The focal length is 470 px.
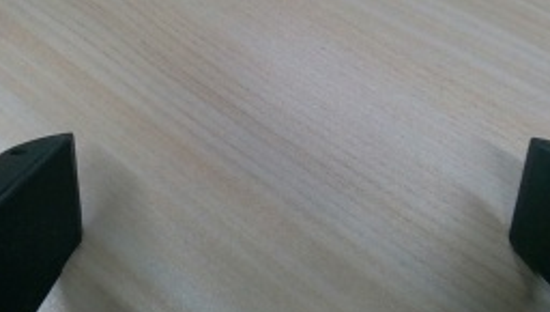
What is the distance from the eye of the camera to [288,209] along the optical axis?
0.103 metres

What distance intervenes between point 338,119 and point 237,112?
0.95 inches

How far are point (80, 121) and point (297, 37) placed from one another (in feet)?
0.190

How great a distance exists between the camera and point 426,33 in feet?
0.402

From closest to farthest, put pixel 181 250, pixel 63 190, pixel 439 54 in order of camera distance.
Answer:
1. pixel 63 190
2. pixel 181 250
3. pixel 439 54

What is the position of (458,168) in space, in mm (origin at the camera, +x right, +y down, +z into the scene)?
(41, 3, 109)

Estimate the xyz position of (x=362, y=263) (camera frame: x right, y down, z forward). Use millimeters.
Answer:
(18, 22, 100)

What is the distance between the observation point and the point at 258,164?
4.20 inches

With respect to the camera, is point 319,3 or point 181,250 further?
point 319,3

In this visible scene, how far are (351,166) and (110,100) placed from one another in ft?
0.195

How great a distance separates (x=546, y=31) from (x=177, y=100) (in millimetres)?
98

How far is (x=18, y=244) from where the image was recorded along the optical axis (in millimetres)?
66

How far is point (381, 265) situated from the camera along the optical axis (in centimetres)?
10.0

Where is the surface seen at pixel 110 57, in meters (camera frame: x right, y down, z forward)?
(-0.042, -0.025, 0.116)

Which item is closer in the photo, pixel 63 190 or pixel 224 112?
pixel 63 190

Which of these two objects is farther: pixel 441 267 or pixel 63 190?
pixel 441 267

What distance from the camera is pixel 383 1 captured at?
126 millimetres

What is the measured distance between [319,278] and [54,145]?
5.7 centimetres

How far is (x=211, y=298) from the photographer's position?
0.313 feet

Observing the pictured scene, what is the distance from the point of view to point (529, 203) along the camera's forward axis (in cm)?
8.4

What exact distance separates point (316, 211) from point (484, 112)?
0.048m

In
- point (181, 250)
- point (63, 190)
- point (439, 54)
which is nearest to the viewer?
point (63, 190)

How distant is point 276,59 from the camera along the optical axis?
0.385ft
